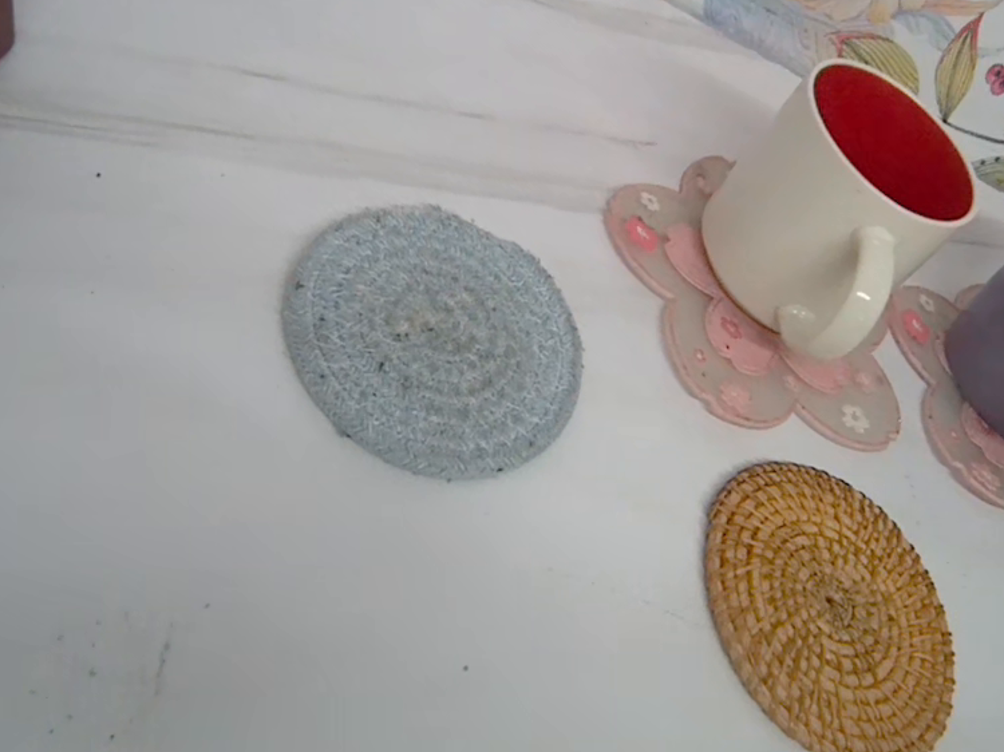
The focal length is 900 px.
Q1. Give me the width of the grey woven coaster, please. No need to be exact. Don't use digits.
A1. Four inches

